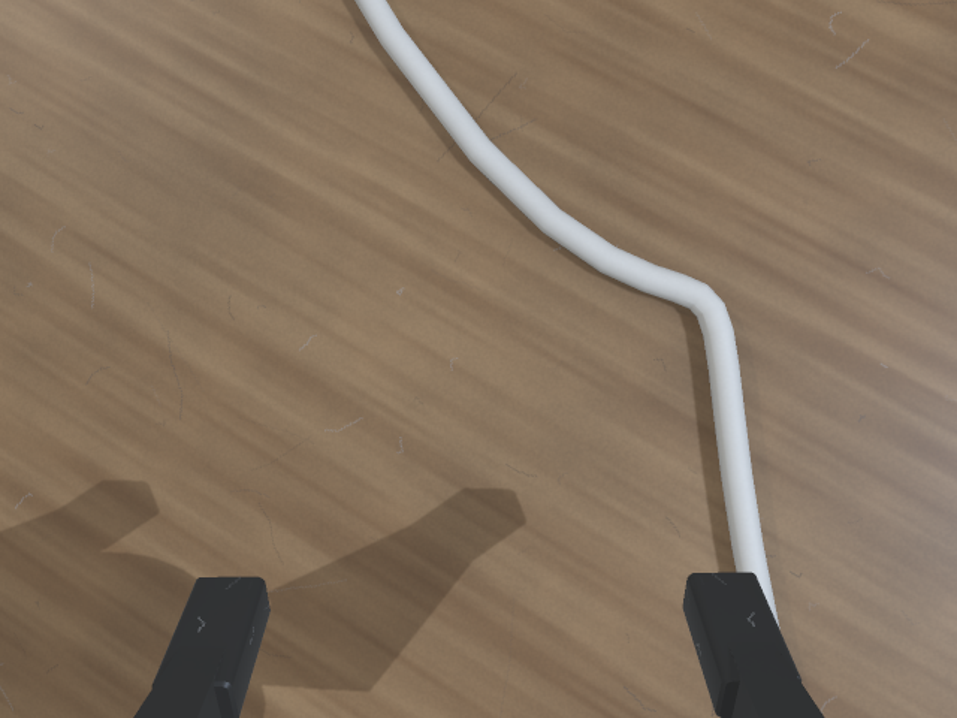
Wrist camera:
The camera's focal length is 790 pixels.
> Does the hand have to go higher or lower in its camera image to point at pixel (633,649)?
down
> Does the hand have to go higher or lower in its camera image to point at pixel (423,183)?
up
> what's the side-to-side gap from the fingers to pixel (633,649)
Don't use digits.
right four centimetres
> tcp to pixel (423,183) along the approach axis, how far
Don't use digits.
nine centimetres
